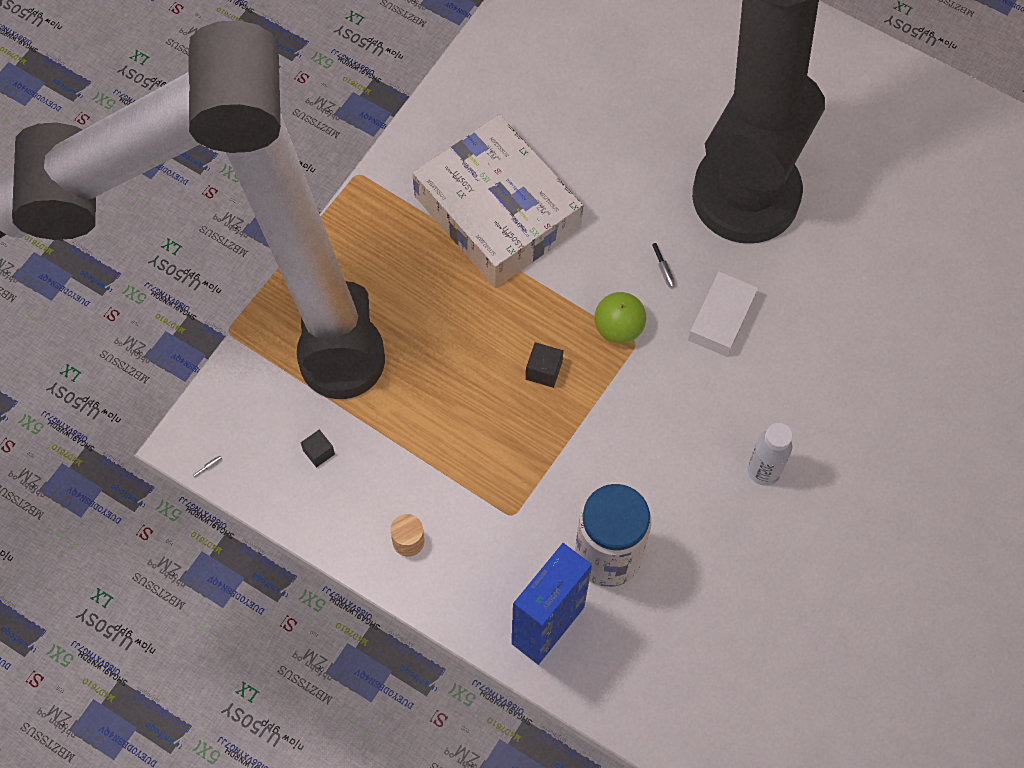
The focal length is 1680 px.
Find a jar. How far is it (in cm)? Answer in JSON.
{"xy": [613, 533], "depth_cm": 186.6}
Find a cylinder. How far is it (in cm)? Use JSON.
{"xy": [407, 535], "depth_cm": 197.4}
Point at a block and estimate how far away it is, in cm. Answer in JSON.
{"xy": [317, 448], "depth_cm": 203.3}
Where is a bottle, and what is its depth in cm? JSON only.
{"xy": [770, 454], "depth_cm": 196.8}
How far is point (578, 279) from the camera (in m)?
2.159
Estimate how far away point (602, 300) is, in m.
2.095
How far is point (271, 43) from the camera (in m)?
1.535
